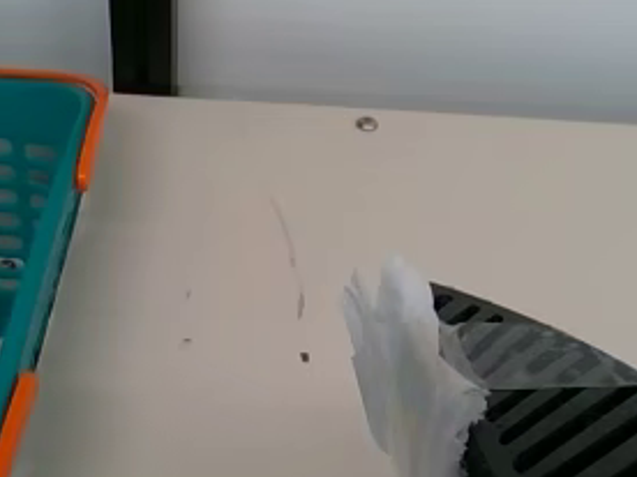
Input: Tell me how far into the scene the point at (633, 275) sits, measured from the camera. In centimeters, please.
Output: 52.3
Input: What's the z-distance of the point at (538, 17) from the camera? In centimeters, please.
Output: 63.5
Input: Do you think the point at (169, 150) or the point at (587, 65) is closer to the camera?
Output: point at (169, 150)
Input: What's the as-the-crow-flies distance from the point at (169, 150) to the point at (197, 404)? In centimeters, please.
Output: 19.8
Input: Which is closer: the point at (197, 404), the point at (137, 28)?
Output: point at (197, 404)
Input: Checking: how far is the point at (538, 17) from the point at (137, 28)? In centimeters, please.
Output: 26.7
